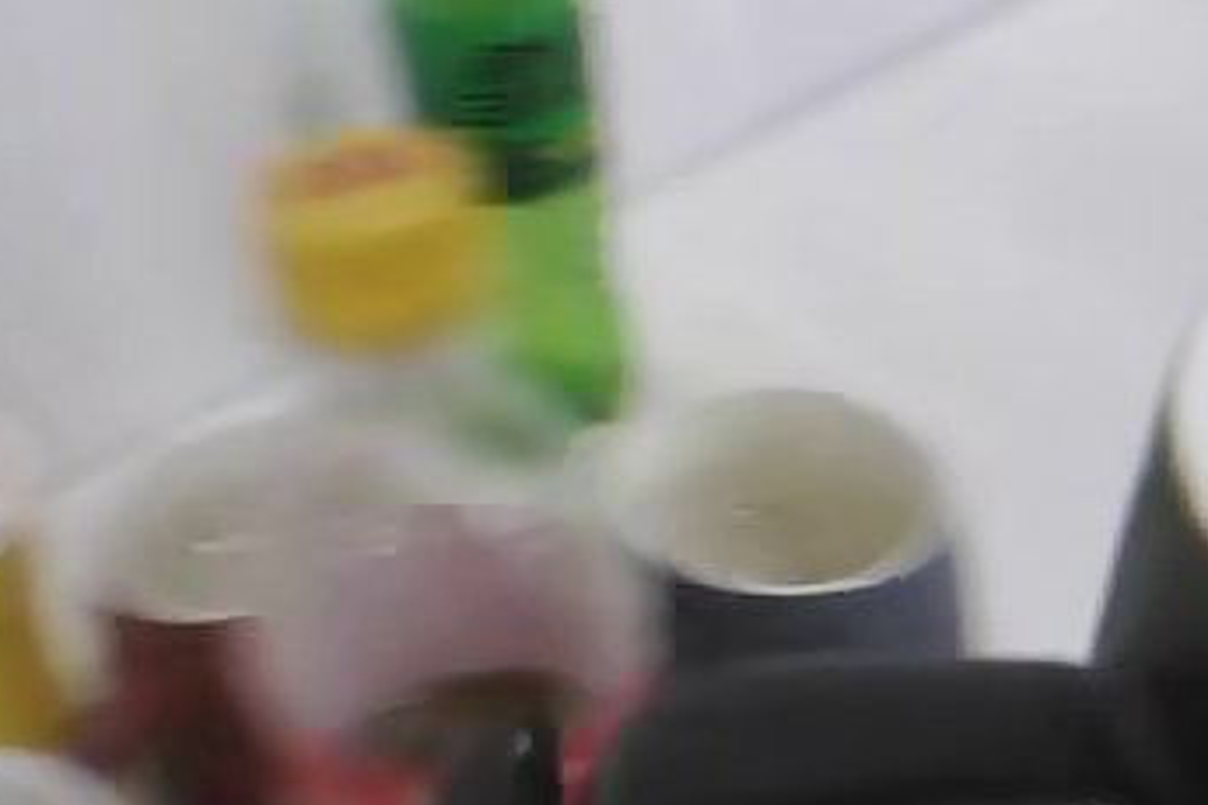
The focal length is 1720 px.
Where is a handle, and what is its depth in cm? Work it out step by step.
Pixel: (800, 771)
Endpoints: (599, 782), (1155, 773)
Size in the image = √((1155 - 599)² + (782 - 773)²) = 556 px
Actual size ≈ 2.6 cm
Distance = focal length × actual size / size in the image = 1720 × 2.6 / 556 = 8.0 cm
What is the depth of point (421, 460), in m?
0.233
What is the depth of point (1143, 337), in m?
0.583
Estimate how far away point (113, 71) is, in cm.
52.7
